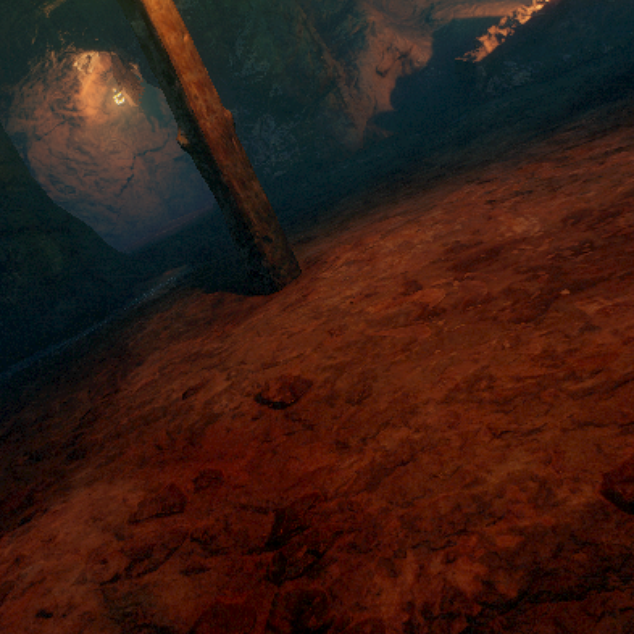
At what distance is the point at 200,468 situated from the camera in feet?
7.06

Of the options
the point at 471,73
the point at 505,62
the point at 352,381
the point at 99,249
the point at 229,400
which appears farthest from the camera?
the point at 471,73

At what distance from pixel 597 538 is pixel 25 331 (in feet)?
22.0

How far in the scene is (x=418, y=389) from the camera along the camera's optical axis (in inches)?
79.1

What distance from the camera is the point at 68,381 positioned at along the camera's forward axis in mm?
4176

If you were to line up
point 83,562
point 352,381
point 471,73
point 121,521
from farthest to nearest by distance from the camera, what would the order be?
point 471,73 > point 352,381 > point 121,521 > point 83,562

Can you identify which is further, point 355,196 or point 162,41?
point 355,196

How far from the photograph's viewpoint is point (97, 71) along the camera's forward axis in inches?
532

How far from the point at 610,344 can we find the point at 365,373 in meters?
0.86

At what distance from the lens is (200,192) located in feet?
56.1

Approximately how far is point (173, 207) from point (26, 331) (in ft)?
35.9

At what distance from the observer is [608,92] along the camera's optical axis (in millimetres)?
5844

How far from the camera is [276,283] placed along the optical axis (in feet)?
13.1

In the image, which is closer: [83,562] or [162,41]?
[83,562]

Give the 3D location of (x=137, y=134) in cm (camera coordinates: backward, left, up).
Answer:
(-1607, 599, 610)

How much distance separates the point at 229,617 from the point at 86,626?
432mm

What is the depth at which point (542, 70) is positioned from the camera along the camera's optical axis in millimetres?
8885

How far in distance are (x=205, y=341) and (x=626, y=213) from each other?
2.63m

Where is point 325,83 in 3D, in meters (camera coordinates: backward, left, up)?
(-9.73, -0.13, 4.54)

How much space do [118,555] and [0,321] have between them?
19.2 ft

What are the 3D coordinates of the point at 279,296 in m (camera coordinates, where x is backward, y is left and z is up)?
(-3.74, 0.29, 0.16)

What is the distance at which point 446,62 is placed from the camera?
11309 millimetres

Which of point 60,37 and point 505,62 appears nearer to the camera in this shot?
point 505,62
